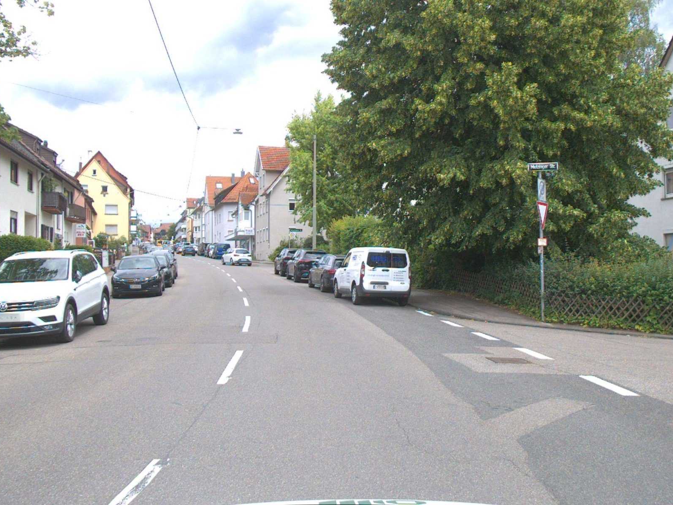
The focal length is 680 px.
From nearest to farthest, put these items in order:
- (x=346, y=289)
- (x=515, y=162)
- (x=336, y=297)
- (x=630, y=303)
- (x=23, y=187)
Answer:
(x=630, y=303)
(x=515, y=162)
(x=346, y=289)
(x=336, y=297)
(x=23, y=187)

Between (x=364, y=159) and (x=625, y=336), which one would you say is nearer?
(x=625, y=336)

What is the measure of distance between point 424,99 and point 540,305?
708 centimetres

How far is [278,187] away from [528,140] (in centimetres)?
5247

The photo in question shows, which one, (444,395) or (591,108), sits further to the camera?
(591,108)

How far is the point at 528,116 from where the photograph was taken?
1941 centimetres

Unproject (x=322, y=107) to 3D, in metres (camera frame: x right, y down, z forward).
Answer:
(-1.19, -11.79, 57.74)

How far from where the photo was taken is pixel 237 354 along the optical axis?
10.6 m

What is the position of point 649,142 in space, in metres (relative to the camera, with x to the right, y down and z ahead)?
(9.57, -3.21, 20.75)

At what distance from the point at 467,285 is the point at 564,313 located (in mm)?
6081

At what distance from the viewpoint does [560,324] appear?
59.3 feet

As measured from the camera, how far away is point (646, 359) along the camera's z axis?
37.0 feet

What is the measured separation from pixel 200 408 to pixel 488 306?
1557cm

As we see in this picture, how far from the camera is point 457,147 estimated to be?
2383 cm

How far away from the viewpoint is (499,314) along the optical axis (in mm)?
19827

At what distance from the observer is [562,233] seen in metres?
21.9

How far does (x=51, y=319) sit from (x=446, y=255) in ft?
54.7

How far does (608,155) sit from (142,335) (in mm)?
14807

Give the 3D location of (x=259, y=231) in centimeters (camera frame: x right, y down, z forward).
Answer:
(-910, -238, 7987)

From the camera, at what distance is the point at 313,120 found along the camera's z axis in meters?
57.5

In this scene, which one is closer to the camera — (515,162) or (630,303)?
(630,303)

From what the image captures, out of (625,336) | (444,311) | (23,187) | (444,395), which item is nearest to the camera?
(444,395)

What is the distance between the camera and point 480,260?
25065 mm
